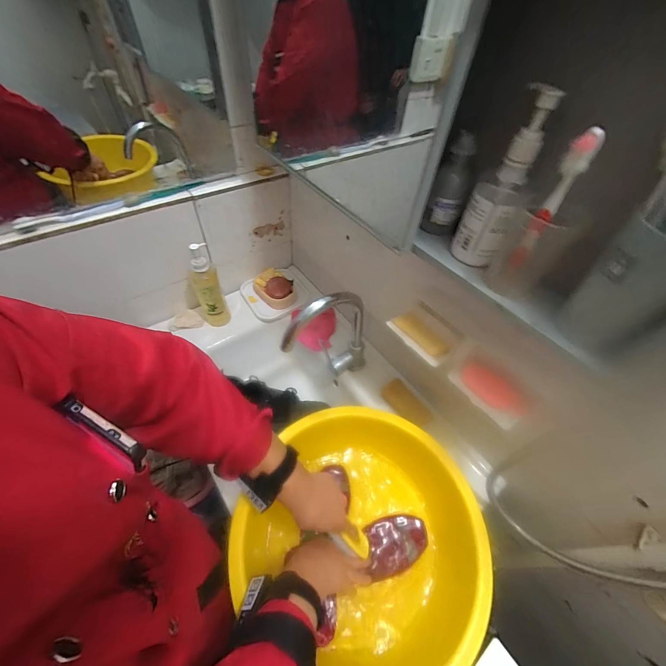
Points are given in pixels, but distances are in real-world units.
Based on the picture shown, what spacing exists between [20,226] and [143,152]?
32.63 inches

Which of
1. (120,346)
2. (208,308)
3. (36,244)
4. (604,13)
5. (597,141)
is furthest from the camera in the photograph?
(208,308)

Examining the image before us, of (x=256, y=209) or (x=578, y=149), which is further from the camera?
(x=256, y=209)

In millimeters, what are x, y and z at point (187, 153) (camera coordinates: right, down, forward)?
(-569, -699, 1174)

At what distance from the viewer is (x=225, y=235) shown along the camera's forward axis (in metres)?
0.800

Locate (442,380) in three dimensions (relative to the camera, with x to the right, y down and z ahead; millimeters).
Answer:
(245, 106, 672)

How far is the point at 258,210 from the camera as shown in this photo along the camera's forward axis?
30.57 inches

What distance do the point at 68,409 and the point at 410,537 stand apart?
1.770 ft

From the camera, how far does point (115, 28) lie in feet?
3.343

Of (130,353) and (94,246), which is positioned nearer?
(130,353)

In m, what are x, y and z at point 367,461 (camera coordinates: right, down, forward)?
(0.071, 0.266, 0.620)

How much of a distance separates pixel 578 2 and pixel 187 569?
710 millimetres

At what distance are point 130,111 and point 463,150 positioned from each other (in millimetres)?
1714

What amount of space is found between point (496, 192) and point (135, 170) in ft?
4.274

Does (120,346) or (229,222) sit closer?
(120,346)

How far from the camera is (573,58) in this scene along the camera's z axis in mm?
375

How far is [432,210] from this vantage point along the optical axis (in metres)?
0.406

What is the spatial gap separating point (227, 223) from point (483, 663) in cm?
94.2

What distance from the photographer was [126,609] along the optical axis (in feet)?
0.664

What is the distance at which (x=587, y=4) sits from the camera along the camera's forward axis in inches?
12.61

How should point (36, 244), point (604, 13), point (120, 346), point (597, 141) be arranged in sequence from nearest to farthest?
point (597, 141) → point (120, 346) → point (604, 13) → point (36, 244)

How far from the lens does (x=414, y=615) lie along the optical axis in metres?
0.481

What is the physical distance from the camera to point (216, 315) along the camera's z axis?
2.570 feet
